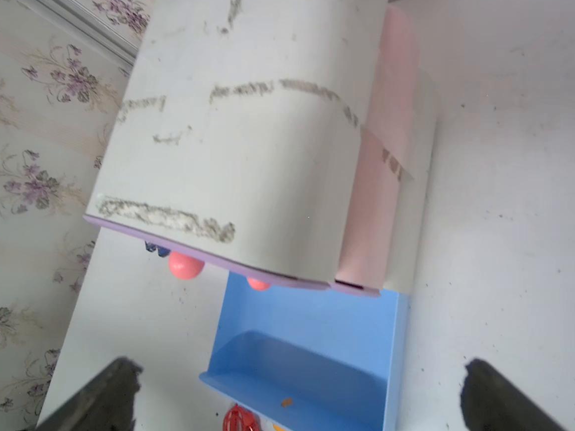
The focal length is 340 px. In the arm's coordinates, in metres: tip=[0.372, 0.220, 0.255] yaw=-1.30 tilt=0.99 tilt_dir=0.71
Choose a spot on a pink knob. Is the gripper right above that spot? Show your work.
Pink knob: pixel (184, 266)
Going straight down, the gripper lands at: (447, 352)
Gap right in the image ≈ -0.115 m
Gap up in the image ≈ 0.047 m
Image right, in the arm's axes = (cos(yaw), sin(yaw)) = (cos(-1.30), sin(-1.30)) = (0.267, -0.964)
Image up, in the arm's axes = (-sin(yaw), cos(yaw)) = (0.964, 0.267)
Move = gap right * image right + gap up * image up = -0.115 * (0.267, -0.964) + 0.047 * (0.964, 0.267) = (0.015, 0.123) m
Goal = tip + move = (0.372, 0.220) + (0.015, 0.123) = (0.387, 0.343) m
Length of the move = sqrt(0.015^2 + 0.123^2) = 0.124 m
Lined up (within 0.02 m)? 0.124 >= 0.02, so no
